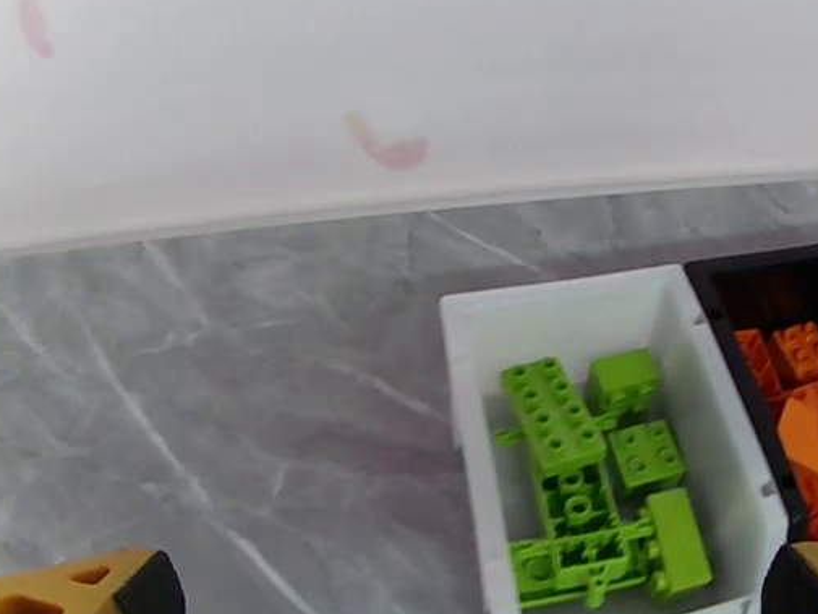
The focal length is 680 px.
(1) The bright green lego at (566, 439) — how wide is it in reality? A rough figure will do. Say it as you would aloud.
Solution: three centimetres
